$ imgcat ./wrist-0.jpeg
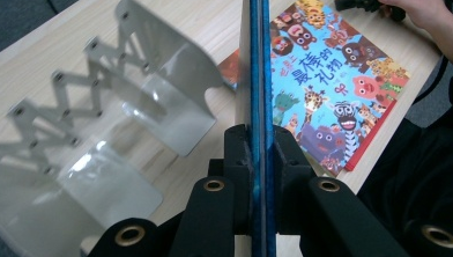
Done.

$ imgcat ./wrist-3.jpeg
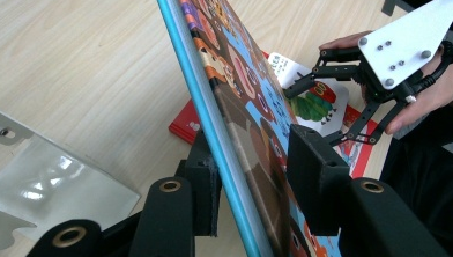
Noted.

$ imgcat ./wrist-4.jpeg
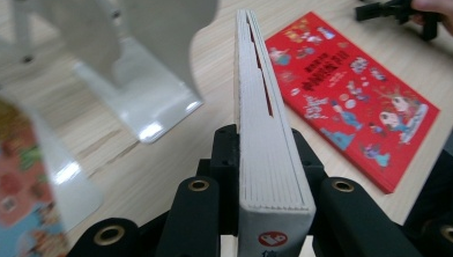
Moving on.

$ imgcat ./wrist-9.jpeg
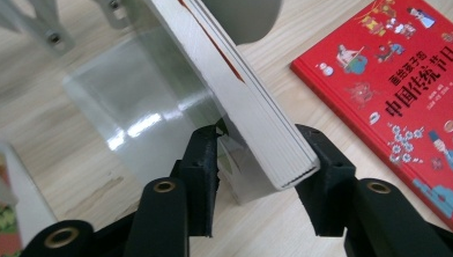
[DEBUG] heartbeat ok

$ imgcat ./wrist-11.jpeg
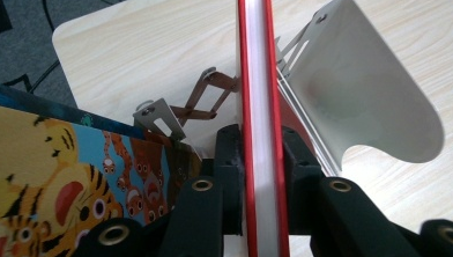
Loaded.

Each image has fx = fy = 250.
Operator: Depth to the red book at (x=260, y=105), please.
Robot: 8.5 cm from the camera.
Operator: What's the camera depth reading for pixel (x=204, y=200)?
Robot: It's 6.6 cm away.
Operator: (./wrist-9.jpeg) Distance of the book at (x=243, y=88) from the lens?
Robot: 8.3 cm.
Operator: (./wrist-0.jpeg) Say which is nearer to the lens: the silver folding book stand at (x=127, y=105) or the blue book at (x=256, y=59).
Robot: The closer one is the blue book.
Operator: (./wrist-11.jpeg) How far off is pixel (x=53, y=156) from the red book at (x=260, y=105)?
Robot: Looks like 7.9 cm.
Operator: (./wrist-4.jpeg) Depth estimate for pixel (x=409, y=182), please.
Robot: Estimated at 29.6 cm.
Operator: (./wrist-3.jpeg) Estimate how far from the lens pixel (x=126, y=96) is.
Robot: It's about 31.8 cm away.
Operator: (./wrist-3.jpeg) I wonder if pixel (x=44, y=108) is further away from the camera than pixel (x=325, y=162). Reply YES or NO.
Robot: YES.
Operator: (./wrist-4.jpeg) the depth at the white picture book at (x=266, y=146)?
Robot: 7.8 cm, roughly.
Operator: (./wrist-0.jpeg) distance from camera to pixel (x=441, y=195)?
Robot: Around 42.7 cm.
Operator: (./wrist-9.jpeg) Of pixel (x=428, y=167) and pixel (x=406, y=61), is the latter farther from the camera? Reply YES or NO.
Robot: YES.
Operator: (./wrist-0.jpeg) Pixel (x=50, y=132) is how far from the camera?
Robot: Close to 30.7 cm.
